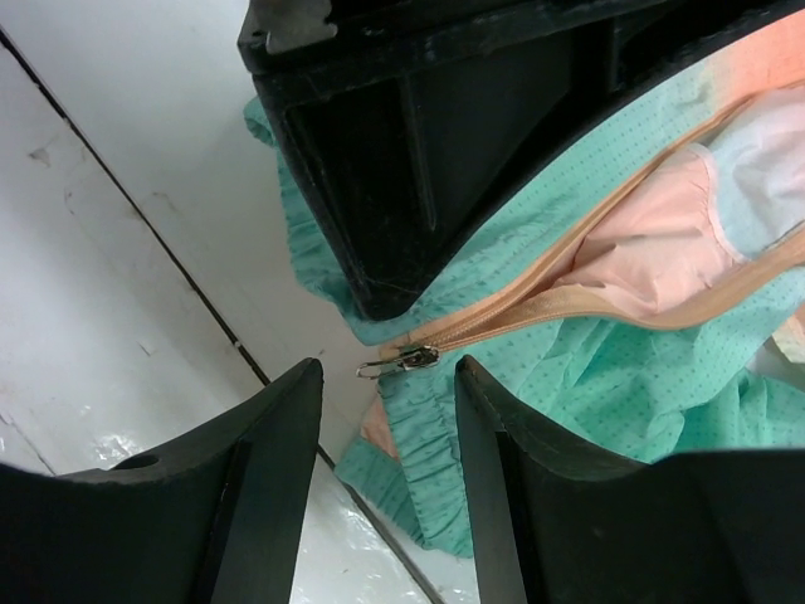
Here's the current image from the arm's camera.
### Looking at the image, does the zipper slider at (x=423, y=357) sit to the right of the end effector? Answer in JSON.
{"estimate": true}

